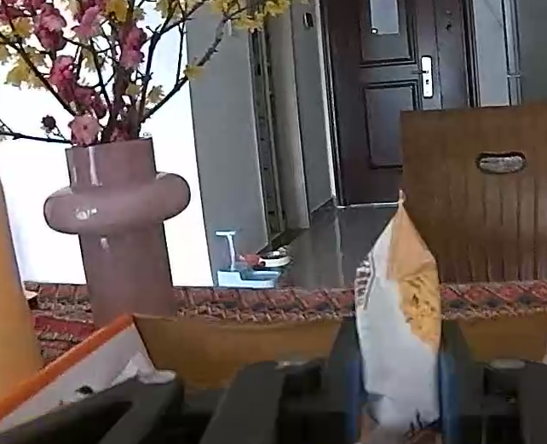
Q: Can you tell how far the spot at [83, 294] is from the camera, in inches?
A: Approx. 31.5 in.
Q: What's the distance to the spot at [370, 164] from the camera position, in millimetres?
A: Approx. 4880 mm.
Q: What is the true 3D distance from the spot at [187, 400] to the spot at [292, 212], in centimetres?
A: Approx. 392.7 cm.
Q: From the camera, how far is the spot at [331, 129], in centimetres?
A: Approx. 487.1 cm.
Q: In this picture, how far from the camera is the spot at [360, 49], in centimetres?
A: Approx. 471.4 cm.
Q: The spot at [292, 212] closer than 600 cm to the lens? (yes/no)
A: Yes.
